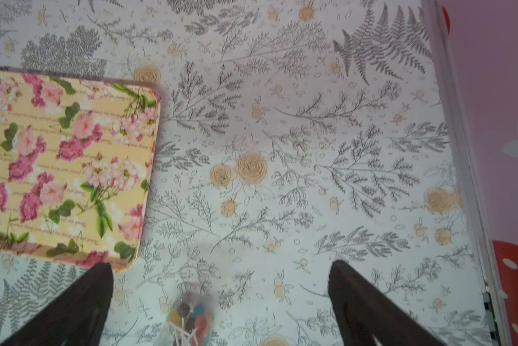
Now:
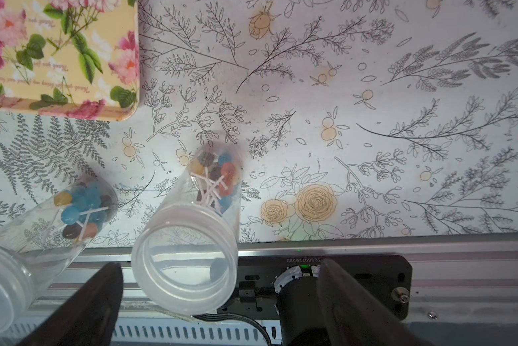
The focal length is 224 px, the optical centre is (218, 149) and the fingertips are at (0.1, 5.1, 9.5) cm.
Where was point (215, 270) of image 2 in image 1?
out of view
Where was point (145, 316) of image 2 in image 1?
out of view
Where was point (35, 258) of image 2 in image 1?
out of view
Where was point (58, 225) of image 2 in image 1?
out of view
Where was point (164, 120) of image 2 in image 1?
[153, 271]
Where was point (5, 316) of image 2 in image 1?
out of view
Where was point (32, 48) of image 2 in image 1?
[63, 208]
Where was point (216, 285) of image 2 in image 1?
out of view
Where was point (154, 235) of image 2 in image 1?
out of view
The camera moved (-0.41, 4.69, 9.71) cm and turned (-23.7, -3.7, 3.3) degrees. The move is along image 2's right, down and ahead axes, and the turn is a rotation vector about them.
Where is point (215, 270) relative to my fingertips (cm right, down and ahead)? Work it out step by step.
Same point in image 1: out of view, so can't triangulate
Estimated depth ≈ 12.4 cm
Right of the camera ≈ -0.2 cm
Down from the camera ≈ 6.3 cm
From the fingertips = (right, down, depth) - fingertips = (-0.2, 6.3, 12.4) - (0.1, 5.1, 9.5) = (-0.3, 1.2, 2.9) cm
Would closing now pinch that exact spot? no
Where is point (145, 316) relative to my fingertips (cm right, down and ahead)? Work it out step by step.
Same point in image 1: out of view, so can't triangulate
Estimated depth ≈ 28.5 cm
Right of the camera ≈ -9.3 cm
Down from the camera ≈ 19.9 cm
From the fingertips = (right, down, depth) - fingertips = (-9.3, 19.9, 28.5) - (0.1, 5.1, 9.5) = (-9.4, 14.8, 19.0) cm
Would closing now pinch that exact spot? no
